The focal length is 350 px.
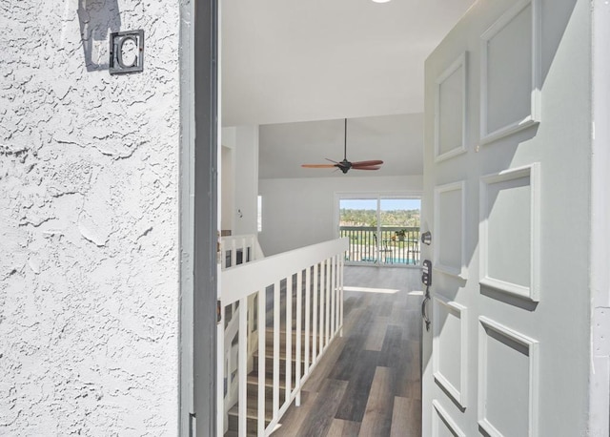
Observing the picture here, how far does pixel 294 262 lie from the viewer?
2.10 meters

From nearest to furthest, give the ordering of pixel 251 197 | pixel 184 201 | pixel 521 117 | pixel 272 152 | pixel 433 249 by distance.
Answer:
1. pixel 184 201
2. pixel 521 117
3. pixel 433 249
4. pixel 251 197
5. pixel 272 152

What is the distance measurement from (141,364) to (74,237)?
0.31 metres

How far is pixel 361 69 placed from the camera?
247 cm

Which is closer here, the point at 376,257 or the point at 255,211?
the point at 255,211

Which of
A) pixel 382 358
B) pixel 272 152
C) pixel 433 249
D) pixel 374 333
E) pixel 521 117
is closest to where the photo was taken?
pixel 521 117

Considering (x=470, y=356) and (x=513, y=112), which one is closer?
(x=513, y=112)

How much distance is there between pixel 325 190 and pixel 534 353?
8.70 meters

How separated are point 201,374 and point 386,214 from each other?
28.7 ft

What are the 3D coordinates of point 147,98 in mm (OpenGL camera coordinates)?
(-333, 253, -747)

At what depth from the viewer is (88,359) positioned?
0.77 m

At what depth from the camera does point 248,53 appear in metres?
2.27

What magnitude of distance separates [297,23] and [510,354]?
1.79 meters

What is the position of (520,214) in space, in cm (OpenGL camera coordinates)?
(57, 1, -94)

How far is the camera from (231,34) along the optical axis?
6.66 feet

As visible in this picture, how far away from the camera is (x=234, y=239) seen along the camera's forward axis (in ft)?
14.0

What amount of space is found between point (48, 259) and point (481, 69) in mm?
1312

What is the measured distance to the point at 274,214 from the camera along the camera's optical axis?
989 cm

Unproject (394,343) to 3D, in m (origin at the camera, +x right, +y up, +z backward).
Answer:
(0.86, -1.20, -3.43)

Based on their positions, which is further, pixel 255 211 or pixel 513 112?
pixel 255 211

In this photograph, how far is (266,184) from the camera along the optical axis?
998 cm

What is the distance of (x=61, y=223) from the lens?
782mm

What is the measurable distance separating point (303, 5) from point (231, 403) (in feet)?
8.70
